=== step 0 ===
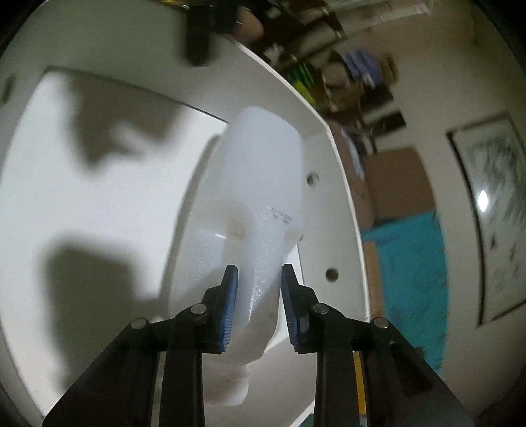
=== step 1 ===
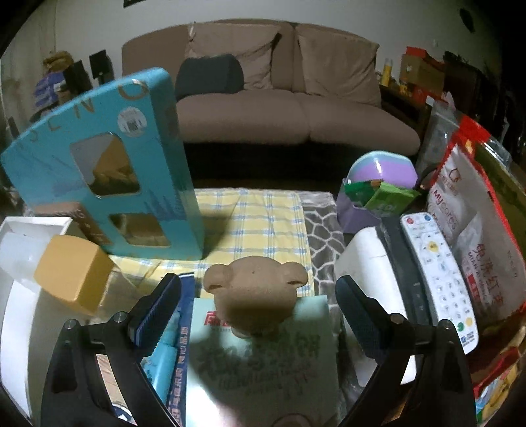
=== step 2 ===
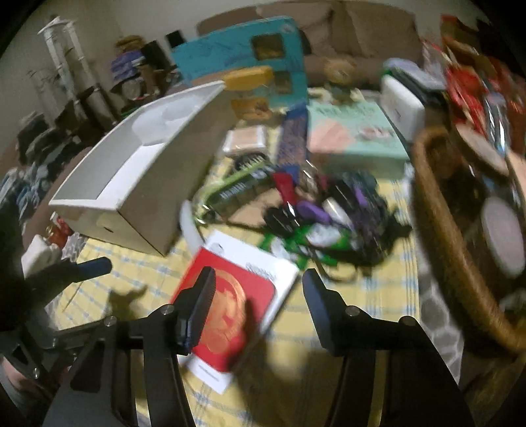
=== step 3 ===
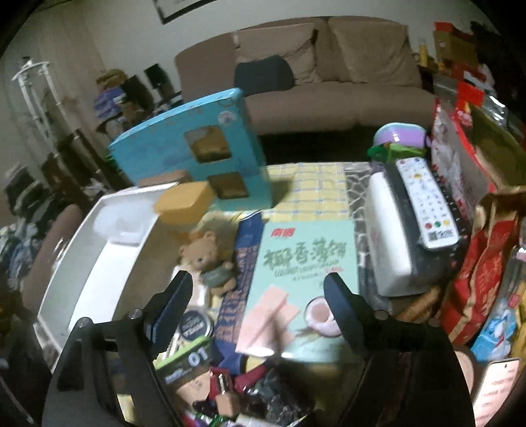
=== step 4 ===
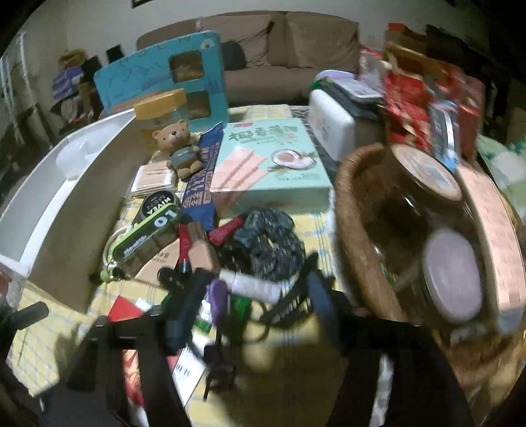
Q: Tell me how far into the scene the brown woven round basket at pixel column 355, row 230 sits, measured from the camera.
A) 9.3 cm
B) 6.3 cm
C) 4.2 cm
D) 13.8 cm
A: D
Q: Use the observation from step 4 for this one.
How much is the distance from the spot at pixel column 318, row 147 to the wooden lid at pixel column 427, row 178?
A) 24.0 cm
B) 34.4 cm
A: A
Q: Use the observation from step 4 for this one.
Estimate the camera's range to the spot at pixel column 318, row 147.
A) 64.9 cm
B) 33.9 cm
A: B
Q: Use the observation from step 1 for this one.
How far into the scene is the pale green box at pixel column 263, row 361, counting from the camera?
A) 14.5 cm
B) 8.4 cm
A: A
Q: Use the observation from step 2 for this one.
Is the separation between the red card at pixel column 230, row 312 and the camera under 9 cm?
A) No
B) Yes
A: A
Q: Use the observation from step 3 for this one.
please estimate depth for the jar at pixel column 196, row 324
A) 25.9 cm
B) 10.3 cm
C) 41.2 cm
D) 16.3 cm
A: A
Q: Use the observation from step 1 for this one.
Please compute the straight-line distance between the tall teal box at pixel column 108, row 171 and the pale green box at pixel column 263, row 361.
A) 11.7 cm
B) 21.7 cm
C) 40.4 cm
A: B
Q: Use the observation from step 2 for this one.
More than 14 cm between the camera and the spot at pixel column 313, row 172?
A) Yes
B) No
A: A
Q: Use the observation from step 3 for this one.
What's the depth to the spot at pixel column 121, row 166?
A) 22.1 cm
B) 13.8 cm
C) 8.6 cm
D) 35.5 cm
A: D
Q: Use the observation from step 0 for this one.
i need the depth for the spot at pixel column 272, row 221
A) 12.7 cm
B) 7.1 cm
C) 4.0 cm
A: A
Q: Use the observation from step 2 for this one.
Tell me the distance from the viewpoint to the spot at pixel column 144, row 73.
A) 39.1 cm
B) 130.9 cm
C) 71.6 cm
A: B
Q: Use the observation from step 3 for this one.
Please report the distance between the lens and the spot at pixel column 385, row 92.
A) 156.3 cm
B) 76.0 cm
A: B
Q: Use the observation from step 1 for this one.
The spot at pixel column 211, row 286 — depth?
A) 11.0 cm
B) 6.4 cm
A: A
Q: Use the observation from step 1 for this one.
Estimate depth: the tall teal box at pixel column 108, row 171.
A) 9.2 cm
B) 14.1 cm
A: B
